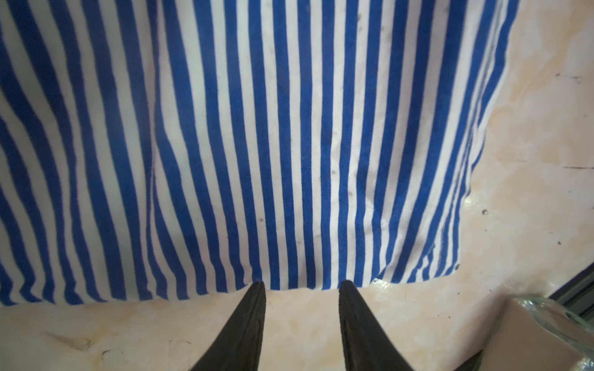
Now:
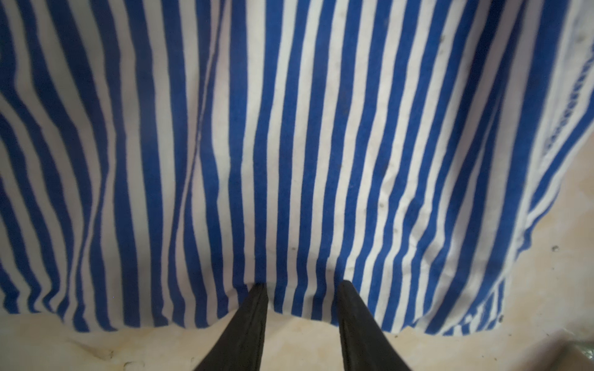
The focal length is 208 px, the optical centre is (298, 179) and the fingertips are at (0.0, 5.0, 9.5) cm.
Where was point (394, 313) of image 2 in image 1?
[362, 270]
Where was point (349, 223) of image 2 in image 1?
[307, 191]
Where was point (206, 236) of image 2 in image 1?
[174, 216]
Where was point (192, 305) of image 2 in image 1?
[173, 282]
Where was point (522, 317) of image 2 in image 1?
[466, 276]
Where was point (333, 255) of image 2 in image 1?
[298, 222]
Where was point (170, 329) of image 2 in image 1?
[147, 313]
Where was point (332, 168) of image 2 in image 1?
[283, 143]
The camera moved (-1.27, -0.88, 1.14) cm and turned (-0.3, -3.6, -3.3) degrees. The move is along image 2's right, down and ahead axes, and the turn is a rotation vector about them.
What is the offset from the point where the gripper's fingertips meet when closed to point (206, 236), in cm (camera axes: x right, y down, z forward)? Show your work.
Same point in image 1: (174, 216)
Lens distortion: small
With the camera's turn undone = (174, 216) rotated by (0.3, 3.6, 3.3) degrees = (189, 207)
Shift in y = 207 - 236 = -29 px
Pixels from centre = 207 - 179 = 28 px
Depth = (focal length * move down - pixels from centre * move ahead) / shift = (208 * (-0.88) - 28 * 1.14) / (-29) = (-183.04 - 31.92) / (-29) = -214.96 / (-29) = 7.4 cm
Right of the camera = (x - centre x) * depth / focal length = (206 - 298) * 7.4 / 208 = -3.3 cm
Down from the camera = (y - centre y) * depth / focal length = (236 - 179) * 7.4 / 208 = 2.0 cm
From the fingertips = (right, down, depth) - fingertips = (-3.3, 2.0, 7.4) - (0.0, 5.0, 9.5) = (-3.3, -3.0, -2.1) cm
Is that point where the fingertips would close? no
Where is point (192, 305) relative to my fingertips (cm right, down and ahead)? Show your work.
Same point in image 1: (173, 282)
Lens distortion: small
With the camera's turn undone = (173, 282) rotated by (0.3, 3.6, 3.3) degrees = (185, 270)
Shift in y = 270 - 305 = -35 px
Pixels from centre = 270 - 179 = 91 px
Depth = (focal length * move down - pixels from centre * move ahead) / shift = (208 * (-0.88) - 91 * 1.14) / (-35) = (-183.04 - 103.74) / (-35) = -286.78 / (-35) = 8.2 cm
Right of the camera: about -4.2 cm
Down from the camera: about 4.7 cm
From the fingertips = (right, down, depth) - fingertips = (-4.2, 4.7, 8.2) - (0.0, 5.0, 9.5) = (-4.2, -0.3, -1.3) cm
Is that point where the fingertips would close? maybe
